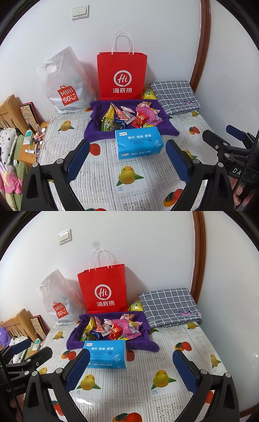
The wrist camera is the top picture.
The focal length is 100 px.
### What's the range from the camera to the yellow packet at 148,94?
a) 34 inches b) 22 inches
b

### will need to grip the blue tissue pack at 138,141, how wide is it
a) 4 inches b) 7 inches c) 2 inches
a

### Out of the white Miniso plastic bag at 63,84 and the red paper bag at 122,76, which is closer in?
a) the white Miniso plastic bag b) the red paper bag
a

